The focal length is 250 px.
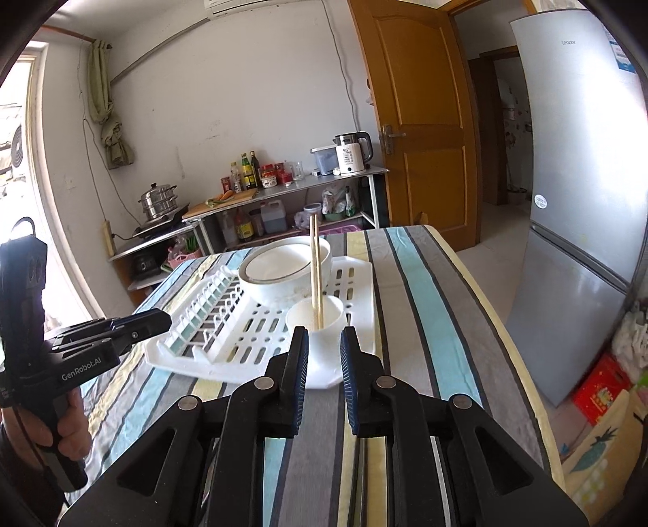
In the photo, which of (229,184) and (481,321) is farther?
(229,184)

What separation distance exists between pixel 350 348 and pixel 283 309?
31.5 cm

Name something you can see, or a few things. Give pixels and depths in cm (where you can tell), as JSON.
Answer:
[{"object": "cup", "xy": [316, 324]}, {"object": "striped table", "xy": [425, 308], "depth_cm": 34.6}, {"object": "silver fridge", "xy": [587, 202]}]

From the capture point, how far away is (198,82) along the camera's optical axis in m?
1.23

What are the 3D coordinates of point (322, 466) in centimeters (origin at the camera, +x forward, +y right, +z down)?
(18.3, 0.0, 18.2)

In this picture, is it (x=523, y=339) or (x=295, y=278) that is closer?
(x=295, y=278)

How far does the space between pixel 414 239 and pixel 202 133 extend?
1.65m

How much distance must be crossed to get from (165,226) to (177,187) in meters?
0.49

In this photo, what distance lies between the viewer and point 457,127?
1.31 m

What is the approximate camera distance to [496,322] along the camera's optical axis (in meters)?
0.28

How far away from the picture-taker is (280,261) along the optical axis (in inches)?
17.09

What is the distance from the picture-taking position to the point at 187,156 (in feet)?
4.84

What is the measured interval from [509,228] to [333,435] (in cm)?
264.5

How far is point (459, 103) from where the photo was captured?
4.012 ft

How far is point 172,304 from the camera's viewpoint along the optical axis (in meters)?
0.50

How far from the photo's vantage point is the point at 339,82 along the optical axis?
1.39 m

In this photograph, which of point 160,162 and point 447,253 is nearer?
point 447,253

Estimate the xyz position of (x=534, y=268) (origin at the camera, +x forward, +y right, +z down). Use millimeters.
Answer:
(682, 796, -16)
